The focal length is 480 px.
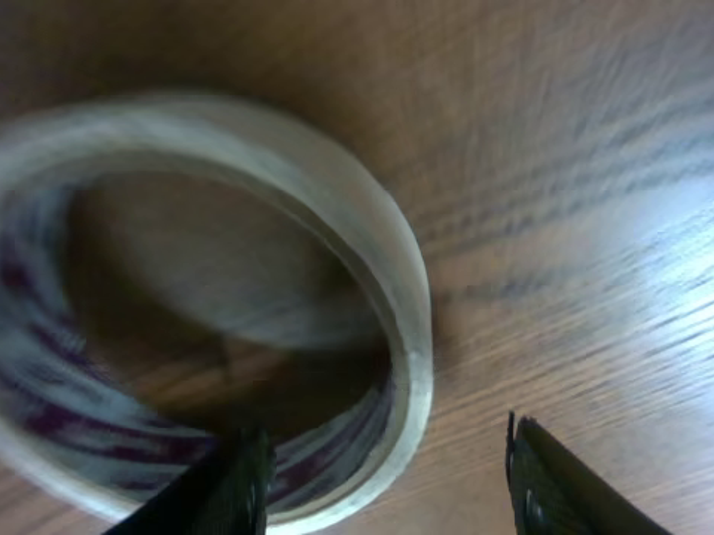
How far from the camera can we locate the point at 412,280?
0.10 meters

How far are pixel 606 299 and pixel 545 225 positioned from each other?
0.075 ft

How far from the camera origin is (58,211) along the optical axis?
0.345 feet

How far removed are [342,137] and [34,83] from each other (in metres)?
0.06

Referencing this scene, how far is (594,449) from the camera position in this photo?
0.392 feet

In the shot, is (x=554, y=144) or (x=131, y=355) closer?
(x=554, y=144)

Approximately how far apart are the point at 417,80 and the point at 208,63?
3.9 centimetres

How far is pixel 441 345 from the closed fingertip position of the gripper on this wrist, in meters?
0.03

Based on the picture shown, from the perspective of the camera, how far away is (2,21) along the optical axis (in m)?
0.09

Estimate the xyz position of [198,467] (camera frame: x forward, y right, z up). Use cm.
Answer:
(7.4, -2.3, -3.0)

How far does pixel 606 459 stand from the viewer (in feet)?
0.40

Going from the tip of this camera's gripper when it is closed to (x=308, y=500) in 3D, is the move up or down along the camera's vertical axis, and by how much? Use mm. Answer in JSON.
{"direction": "down", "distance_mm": 19}

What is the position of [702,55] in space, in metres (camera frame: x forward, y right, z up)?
(0.080, 0.061, 0.038)

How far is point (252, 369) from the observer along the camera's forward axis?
12.0 cm

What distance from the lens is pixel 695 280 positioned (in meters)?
0.10

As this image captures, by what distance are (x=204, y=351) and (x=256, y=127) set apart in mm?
58

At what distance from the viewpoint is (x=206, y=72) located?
0.300 ft

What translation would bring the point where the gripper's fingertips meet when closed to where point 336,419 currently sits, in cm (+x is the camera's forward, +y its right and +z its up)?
(2.7, -1.1, -0.4)

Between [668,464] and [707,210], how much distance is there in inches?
2.74

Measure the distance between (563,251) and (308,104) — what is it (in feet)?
0.20

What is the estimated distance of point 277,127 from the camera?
0.294 ft

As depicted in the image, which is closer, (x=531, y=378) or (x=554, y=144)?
(x=554, y=144)

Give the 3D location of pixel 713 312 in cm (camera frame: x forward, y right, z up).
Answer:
(10.0, 7.8, -1.0)

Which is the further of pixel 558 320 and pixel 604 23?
pixel 558 320

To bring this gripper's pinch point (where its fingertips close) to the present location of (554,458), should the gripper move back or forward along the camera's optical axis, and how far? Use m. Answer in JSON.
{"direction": "back", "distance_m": 0.022}
